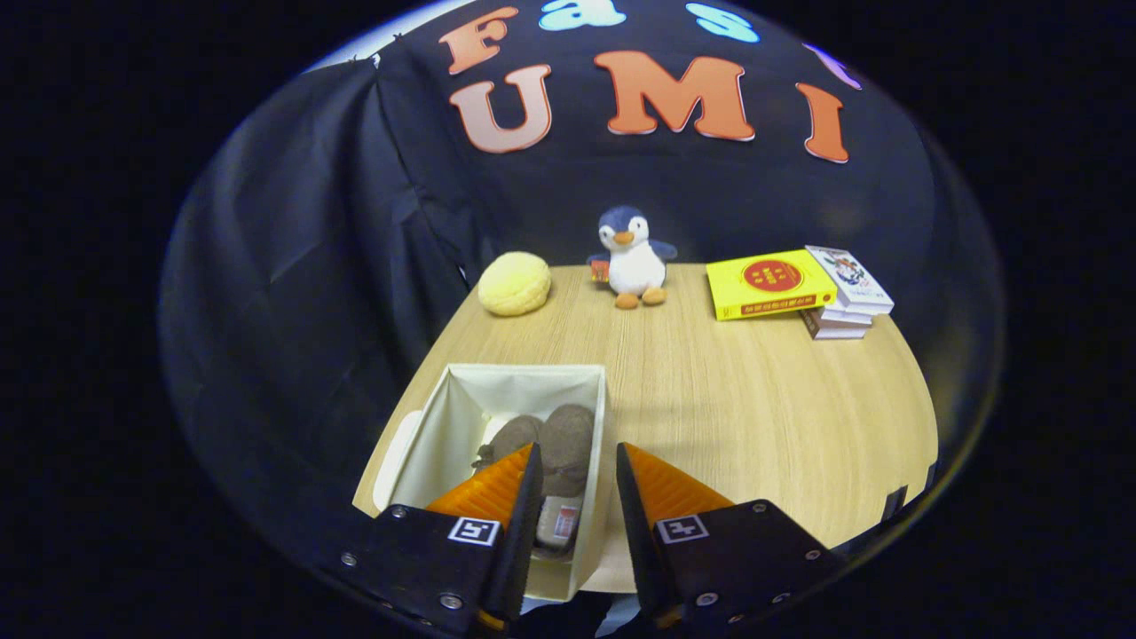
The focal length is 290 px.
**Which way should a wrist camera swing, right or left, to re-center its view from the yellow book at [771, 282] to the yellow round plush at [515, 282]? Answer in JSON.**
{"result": "left"}

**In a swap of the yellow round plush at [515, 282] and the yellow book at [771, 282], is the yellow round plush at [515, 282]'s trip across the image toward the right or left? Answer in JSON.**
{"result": "right"}

